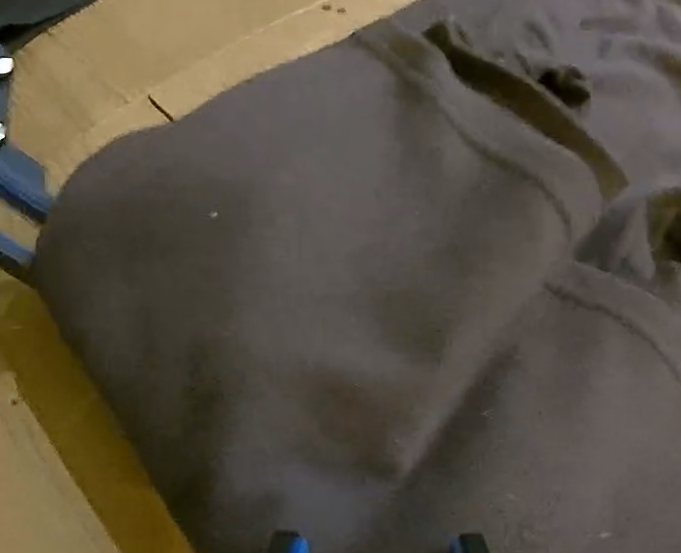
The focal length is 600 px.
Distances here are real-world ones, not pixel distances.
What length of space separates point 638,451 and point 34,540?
18.7 centimetres

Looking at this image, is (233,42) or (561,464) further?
(233,42)

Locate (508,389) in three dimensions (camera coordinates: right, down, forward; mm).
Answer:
(40, 26, 137)

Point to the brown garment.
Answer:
(471, 233)

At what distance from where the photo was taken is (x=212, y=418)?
13.9cm

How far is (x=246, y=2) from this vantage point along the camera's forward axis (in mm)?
295

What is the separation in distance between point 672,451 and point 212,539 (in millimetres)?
117

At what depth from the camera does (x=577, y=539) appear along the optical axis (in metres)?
0.118

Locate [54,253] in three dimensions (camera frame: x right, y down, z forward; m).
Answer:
(-0.087, -0.010, 0.169)

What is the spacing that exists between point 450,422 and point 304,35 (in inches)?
8.28

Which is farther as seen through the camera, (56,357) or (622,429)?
(56,357)

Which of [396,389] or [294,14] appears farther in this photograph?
[294,14]

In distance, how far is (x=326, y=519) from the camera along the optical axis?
0.127m

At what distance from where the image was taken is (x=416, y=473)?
13.0cm

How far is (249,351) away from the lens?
141mm

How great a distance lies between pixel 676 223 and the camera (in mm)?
188

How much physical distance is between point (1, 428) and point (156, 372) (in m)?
0.088

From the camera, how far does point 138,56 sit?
10.85 inches
